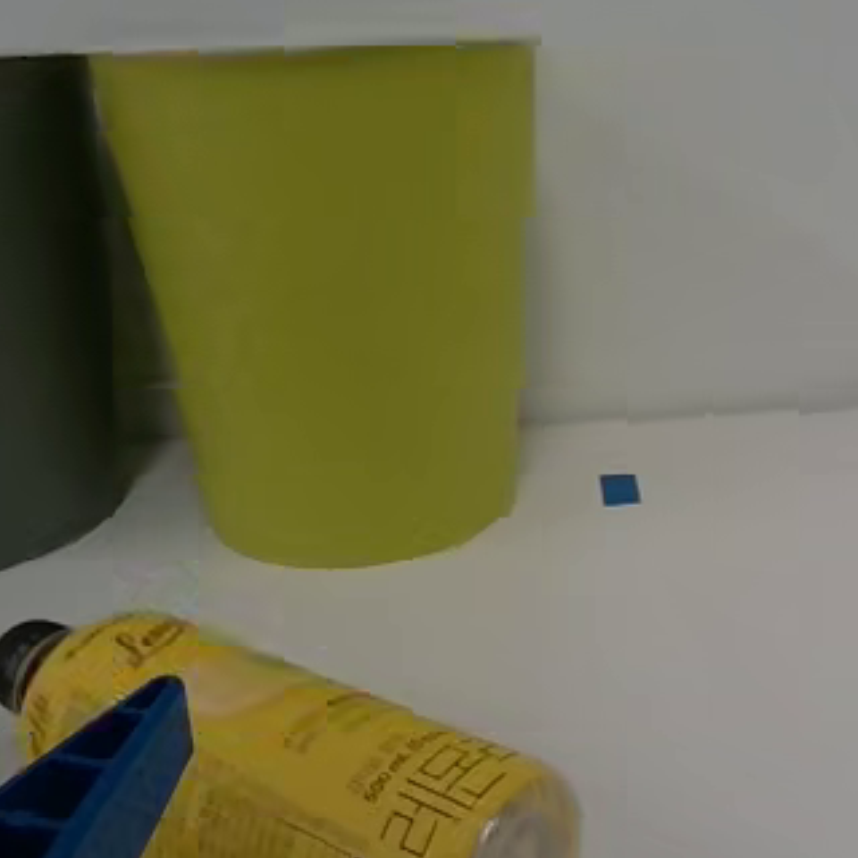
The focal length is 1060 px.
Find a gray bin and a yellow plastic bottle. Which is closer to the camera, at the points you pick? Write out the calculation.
Gray bin: pixel (6, 309), depth ≈ 45.2 cm
Yellow plastic bottle: pixel (315, 805), depth ≈ 24.7 cm
Compare the depths: 24.7 < 45.2
Closer to the camera: yellow plastic bottle
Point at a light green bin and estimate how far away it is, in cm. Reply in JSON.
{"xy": [336, 320], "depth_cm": 43.6}
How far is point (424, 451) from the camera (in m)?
0.47
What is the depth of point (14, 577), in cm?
47.8
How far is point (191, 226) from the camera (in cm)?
42.3
